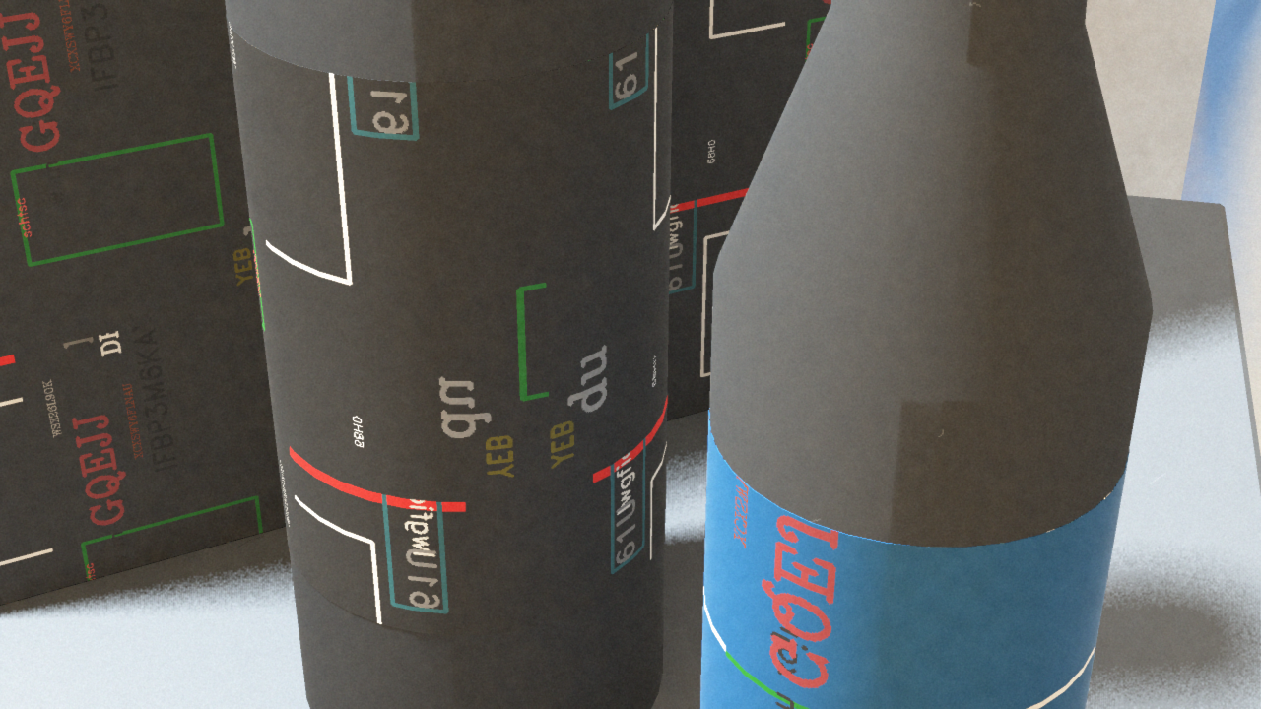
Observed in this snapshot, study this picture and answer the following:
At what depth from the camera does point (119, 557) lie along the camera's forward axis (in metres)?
0.421

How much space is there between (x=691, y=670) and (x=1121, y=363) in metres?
0.176

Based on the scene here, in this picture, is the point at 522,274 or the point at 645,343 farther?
the point at 645,343

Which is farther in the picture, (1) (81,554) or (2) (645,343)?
(1) (81,554)

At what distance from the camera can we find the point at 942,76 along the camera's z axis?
0.224m

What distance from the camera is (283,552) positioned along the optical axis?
0.430m

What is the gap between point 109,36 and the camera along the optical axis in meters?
0.363

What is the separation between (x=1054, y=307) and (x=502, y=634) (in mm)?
148

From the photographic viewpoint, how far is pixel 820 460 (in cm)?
24.3

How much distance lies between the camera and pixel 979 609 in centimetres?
25.0

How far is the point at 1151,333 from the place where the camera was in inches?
20.31

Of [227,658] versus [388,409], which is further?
[227,658]

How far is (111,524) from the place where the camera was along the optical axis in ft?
1.364

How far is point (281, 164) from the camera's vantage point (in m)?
0.305

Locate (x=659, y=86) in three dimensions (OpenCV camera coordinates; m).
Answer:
(0.005, -0.045, 0.314)

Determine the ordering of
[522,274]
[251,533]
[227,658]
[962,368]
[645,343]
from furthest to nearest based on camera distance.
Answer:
[251,533]
[227,658]
[645,343]
[522,274]
[962,368]

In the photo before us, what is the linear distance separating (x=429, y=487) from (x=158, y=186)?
0.333 feet

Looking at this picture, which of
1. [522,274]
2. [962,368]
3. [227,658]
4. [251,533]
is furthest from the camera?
[251,533]

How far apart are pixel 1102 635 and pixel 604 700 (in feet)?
0.379

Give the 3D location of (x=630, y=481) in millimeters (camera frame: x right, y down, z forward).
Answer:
(0, 23, 345)

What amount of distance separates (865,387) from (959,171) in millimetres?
29

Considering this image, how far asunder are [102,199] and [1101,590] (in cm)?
21.7

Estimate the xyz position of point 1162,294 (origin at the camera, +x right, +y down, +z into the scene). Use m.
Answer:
(0.153, -0.017, 0.534)
